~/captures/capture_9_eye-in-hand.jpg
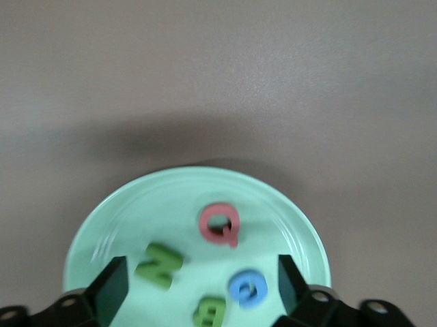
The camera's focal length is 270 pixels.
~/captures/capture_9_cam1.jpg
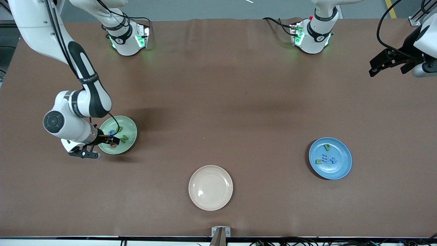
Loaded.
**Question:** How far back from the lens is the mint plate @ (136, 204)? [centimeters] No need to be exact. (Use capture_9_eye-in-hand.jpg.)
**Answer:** 20

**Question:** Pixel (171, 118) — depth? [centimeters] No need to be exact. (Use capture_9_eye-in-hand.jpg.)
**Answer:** 20

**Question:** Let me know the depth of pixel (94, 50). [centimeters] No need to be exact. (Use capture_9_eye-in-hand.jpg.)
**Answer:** 19

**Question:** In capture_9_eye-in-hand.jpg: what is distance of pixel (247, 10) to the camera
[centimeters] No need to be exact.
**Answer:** 18

